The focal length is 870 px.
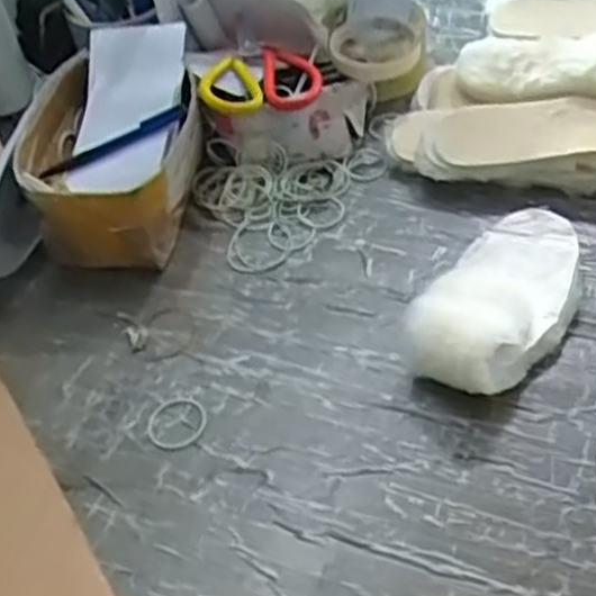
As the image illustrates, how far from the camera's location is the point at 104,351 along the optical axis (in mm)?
683

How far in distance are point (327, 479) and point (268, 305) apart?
6.49 inches

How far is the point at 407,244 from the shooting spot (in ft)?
2.37

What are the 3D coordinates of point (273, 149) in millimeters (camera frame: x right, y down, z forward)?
(-22, -133, 772)

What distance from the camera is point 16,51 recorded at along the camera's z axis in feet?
2.80

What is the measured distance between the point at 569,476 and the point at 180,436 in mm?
263

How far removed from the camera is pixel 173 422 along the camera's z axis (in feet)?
2.07

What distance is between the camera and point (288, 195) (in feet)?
2.51

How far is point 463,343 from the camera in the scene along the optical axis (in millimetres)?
582

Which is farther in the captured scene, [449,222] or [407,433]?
[449,222]

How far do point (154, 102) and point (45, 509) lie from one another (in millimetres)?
338

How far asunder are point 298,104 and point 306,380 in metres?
0.25

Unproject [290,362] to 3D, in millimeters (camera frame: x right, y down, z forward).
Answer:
(-5, 47, 654)

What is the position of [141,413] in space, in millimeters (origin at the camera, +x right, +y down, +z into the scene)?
(-112, 82, 641)

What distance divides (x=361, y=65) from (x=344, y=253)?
0.585 ft

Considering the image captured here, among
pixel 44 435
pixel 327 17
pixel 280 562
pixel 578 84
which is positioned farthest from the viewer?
pixel 327 17

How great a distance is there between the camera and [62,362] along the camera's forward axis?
0.68 m

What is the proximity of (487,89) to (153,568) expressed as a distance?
1.587 ft

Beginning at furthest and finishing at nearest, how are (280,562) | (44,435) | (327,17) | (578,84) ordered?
(327,17)
(578,84)
(44,435)
(280,562)

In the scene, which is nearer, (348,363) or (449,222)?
(348,363)

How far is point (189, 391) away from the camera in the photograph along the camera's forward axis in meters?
0.65

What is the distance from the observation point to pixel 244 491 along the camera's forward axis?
58.7cm
